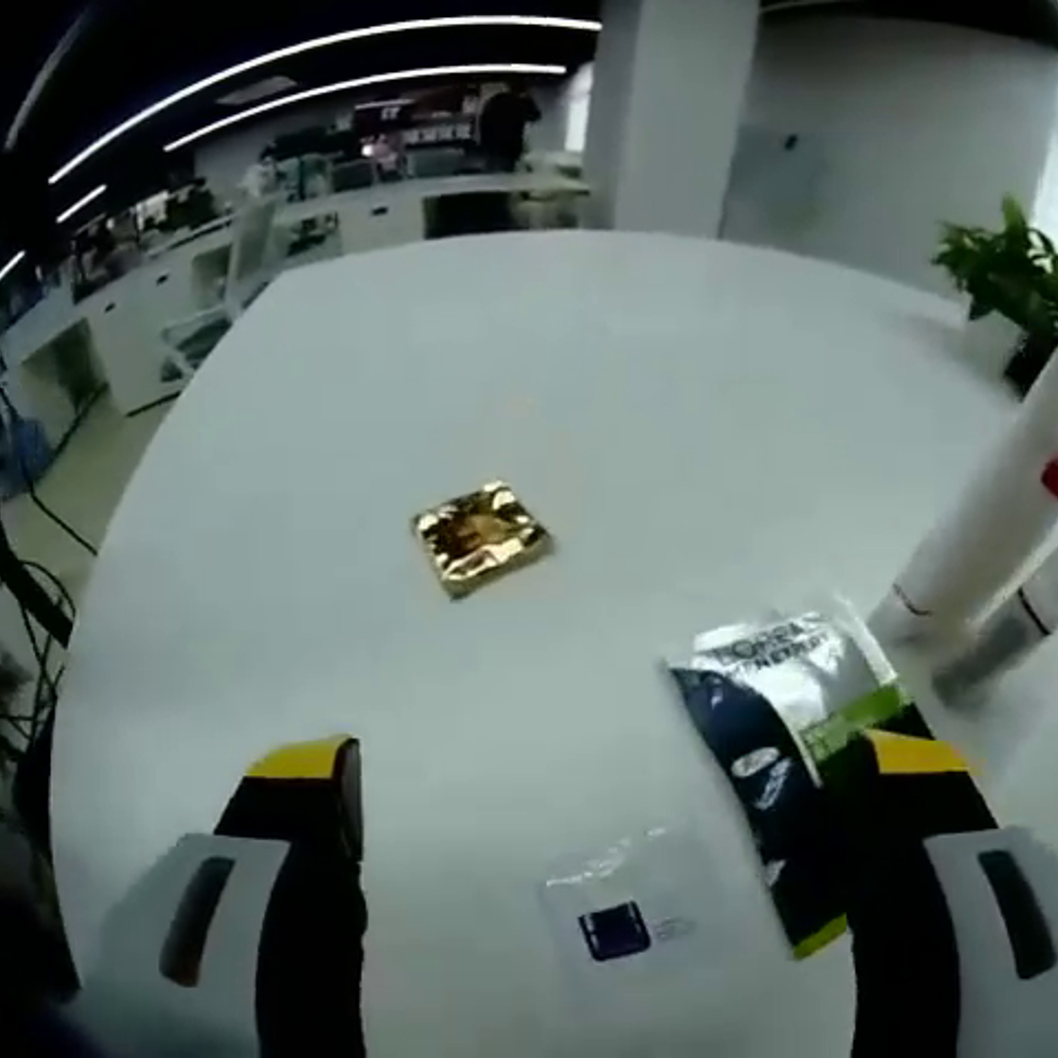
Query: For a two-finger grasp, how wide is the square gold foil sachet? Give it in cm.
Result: 5.9 cm
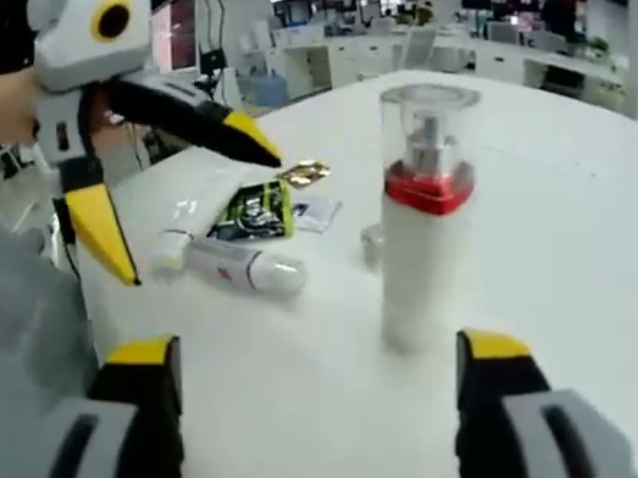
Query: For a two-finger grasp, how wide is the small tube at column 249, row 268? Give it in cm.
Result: 3.6 cm
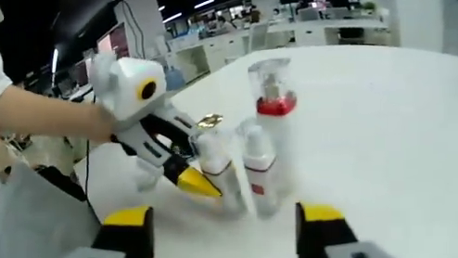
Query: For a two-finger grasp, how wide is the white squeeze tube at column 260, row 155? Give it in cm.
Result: 3.0 cm
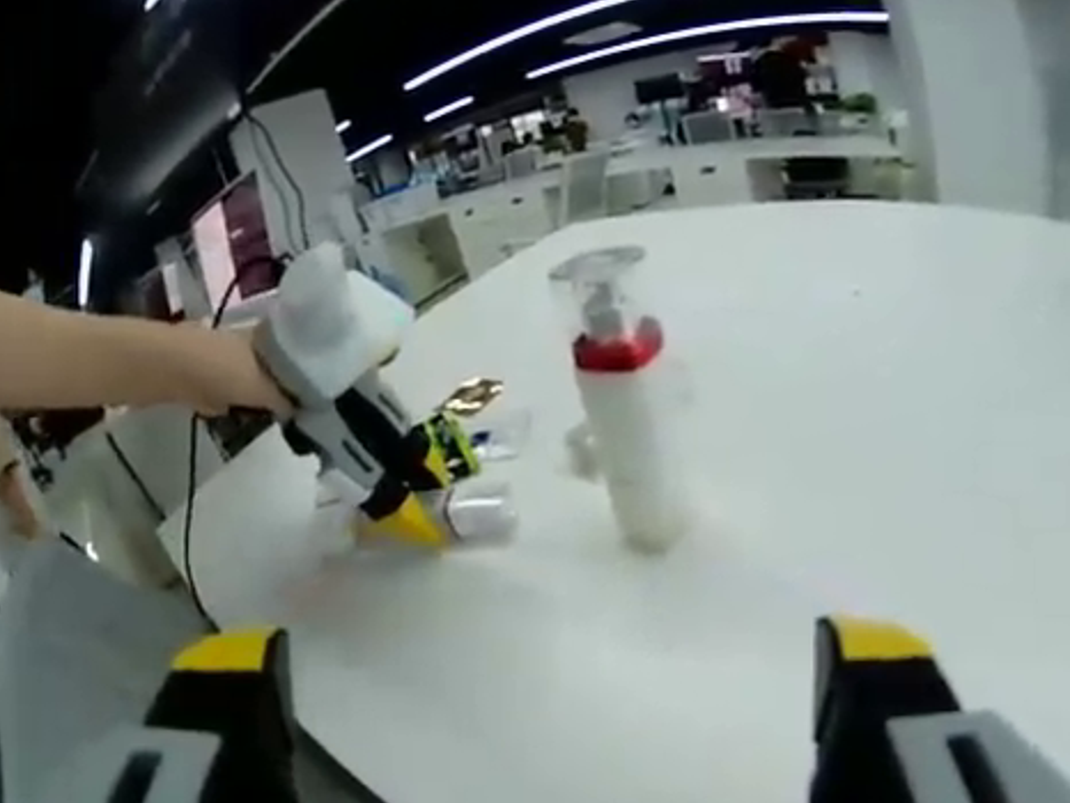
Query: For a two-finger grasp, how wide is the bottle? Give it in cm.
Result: 3.8 cm
